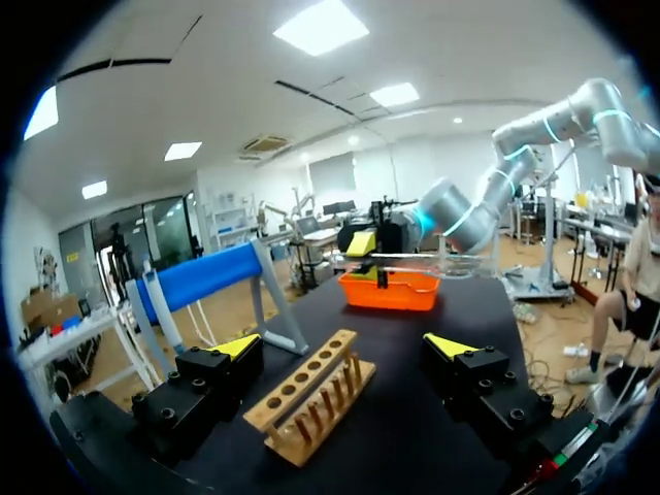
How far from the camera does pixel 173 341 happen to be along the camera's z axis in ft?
0.79

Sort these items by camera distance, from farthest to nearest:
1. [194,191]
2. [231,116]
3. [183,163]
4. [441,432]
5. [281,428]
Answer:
[194,191] > [183,163] > [231,116] > [281,428] > [441,432]

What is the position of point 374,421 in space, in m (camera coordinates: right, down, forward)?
(0.052, 0.248, 0.264)

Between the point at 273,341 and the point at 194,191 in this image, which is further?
the point at 194,191

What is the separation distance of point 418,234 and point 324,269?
8.151 feet

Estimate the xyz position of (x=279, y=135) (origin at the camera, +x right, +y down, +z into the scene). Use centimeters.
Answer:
(-115.4, -232.5, 357.2)

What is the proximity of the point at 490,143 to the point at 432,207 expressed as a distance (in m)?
5.19

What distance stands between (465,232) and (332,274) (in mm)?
2558

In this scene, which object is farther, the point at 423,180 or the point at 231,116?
the point at 423,180

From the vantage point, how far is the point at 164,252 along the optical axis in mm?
4227

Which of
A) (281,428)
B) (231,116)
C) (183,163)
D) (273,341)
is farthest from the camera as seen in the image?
(183,163)

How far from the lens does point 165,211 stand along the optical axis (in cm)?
422.8

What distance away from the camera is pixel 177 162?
305.9 cm

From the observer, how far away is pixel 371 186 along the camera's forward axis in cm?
551.4

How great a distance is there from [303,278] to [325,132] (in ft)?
9.91

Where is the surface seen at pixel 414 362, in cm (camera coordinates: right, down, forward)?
(14.3, 20.5, 38.0)

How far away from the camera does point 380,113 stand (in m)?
3.23

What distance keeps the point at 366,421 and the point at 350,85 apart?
121.73 inches

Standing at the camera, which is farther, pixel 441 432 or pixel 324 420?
pixel 324 420

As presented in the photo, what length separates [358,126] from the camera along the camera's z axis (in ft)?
11.71

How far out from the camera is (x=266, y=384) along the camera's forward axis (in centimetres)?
37.4

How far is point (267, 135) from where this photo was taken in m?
3.38

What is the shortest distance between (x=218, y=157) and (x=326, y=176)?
325.9 centimetres
